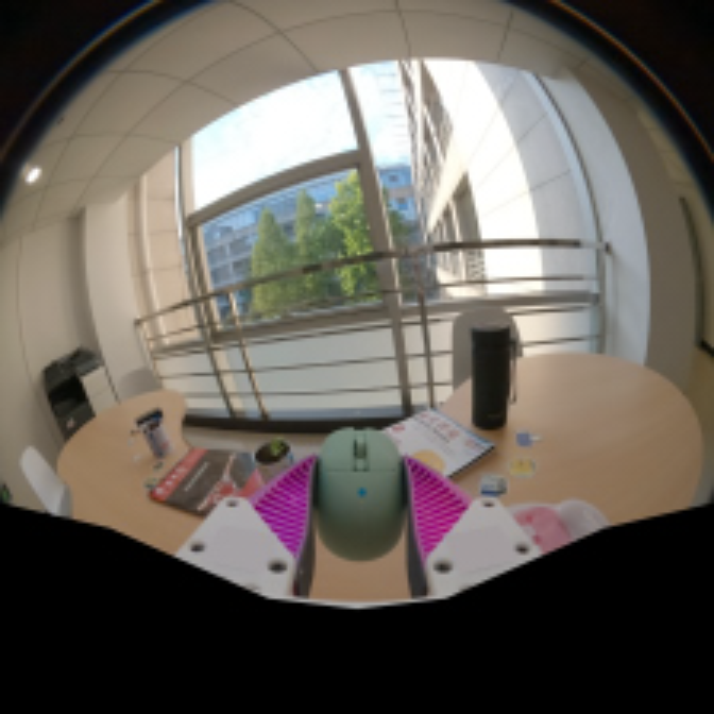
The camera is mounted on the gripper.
Point to any cup, then give the depth in cm. Answer "absent" if you can't see it.
column 148, row 431, 57.2cm
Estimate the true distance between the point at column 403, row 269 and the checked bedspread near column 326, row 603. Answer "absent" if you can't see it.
absent
Depth to the point at column 451, row 457, please.
45.4cm
Is the colourful booklet near column 438, row 441 more remote from the camera than the point at column 160, row 180? (Y/N)
Answer "absent" if you can't see it.
N
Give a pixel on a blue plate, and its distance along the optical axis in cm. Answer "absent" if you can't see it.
absent
